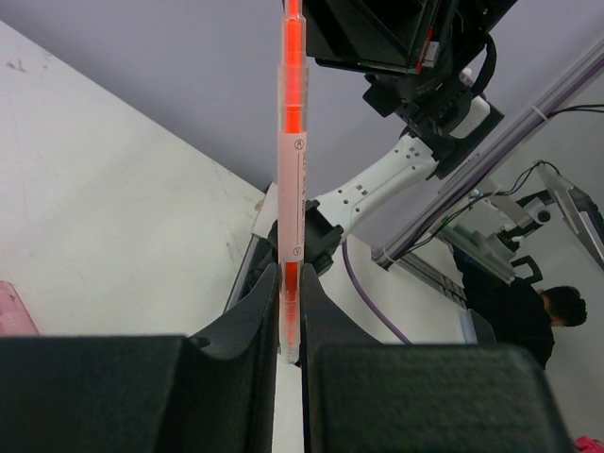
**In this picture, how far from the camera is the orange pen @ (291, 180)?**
Around 5.0 in.

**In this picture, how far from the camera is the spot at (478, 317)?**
Around 35.0 in.

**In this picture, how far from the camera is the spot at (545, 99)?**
Around 24.2 in.

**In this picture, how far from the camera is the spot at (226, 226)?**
Around 23.6 in.

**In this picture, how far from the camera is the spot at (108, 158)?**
Around 21.4 in.

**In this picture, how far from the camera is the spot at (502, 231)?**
Around 52.6 in.

